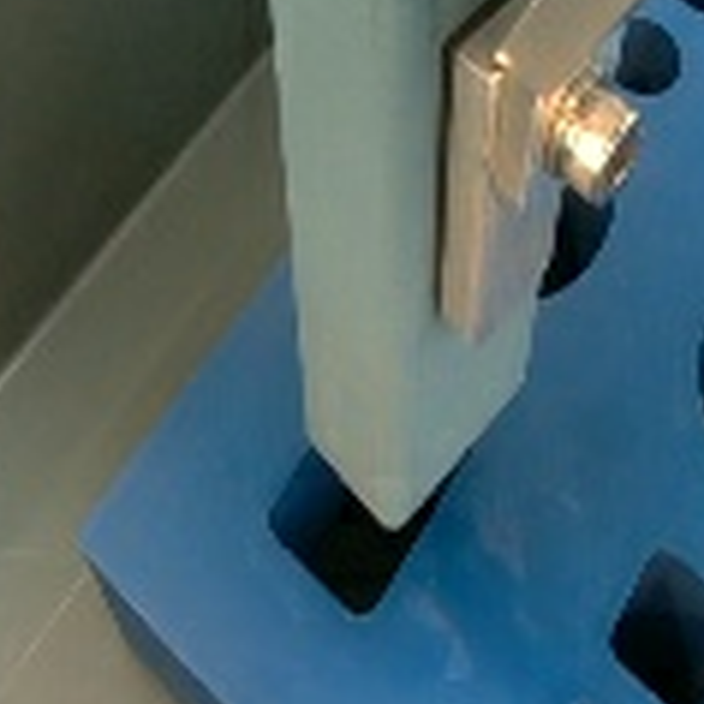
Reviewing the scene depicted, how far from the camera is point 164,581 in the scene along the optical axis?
0.644 ft

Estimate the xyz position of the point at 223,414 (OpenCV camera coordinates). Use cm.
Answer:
(-2.9, 1.1, 21.2)

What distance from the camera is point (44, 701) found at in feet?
0.77

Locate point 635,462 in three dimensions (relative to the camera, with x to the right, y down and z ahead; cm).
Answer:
(6.4, 1.9, 20.7)

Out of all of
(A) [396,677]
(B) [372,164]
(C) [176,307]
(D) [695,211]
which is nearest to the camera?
(B) [372,164]

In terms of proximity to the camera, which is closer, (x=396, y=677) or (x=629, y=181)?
(x=396, y=677)

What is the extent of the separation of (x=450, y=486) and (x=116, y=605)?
0.08 meters

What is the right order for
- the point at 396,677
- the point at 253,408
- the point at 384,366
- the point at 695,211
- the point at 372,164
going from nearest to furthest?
the point at 372,164 → the point at 384,366 → the point at 396,677 → the point at 253,408 → the point at 695,211

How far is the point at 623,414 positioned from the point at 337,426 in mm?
75

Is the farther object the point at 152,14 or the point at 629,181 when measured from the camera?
the point at 152,14

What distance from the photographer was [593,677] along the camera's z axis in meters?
0.19

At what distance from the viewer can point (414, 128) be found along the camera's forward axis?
0.393ft

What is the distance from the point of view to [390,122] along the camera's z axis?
0.12 meters

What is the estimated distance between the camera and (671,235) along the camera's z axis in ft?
0.76

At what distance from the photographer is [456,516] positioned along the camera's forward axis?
20.2 cm

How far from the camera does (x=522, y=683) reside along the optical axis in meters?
0.19

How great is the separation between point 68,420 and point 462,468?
122 mm

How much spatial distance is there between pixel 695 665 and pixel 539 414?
5.5 centimetres

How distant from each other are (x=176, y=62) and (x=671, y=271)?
0.16m

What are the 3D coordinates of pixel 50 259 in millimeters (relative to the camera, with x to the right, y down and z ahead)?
(-89, -20, 277)

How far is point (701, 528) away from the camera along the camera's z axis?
200 mm

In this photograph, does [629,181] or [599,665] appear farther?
[629,181]

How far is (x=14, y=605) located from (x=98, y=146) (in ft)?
0.34
